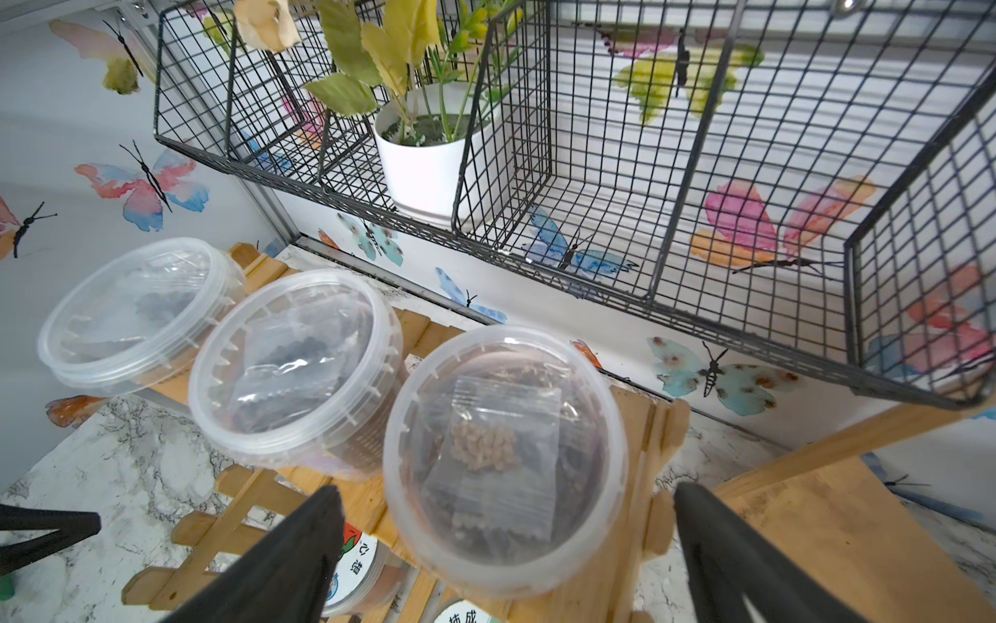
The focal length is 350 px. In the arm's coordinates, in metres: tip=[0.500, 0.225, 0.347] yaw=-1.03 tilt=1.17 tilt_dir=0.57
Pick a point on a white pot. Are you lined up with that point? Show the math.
White pot: at (420, 170)
Where the gripper would land if lowered straight down: (502, 508)
Offset right in the picture: about -0.054 m
Offset up in the picture: about 0.180 m
Picture right, in the arm's axes = (cos(yaw), sin(yaw)) = (cos(-1.03), sin(-1.03)) = (0.515, -0.857)
Picture up, in the arm's axes = (-sin(yaw), cos(yaw)) = (0.857, 0.515)
Move = offset right * picture right + offset up * picture up = -0.054 * (0.515, -0.857) + 0.180 * (0.857, 0.515) = (0.126, 0.139) m
Goal = tip + move = (0.500, 0.225) + (0.126, 0.139) = (0.626, 0.364) m
Length of the move = sqrt(0.126^2 + 0.139^2) = 0.188 m
Lined up (within 0.02 m)? 0.188 >= 0.02, so no
